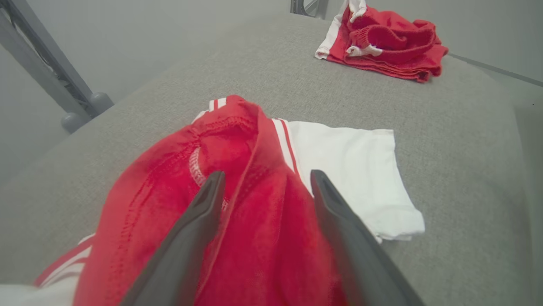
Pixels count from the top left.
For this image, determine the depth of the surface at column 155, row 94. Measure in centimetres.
27.6
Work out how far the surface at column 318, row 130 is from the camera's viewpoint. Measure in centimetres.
21.8
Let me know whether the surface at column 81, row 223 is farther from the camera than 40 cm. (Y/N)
N
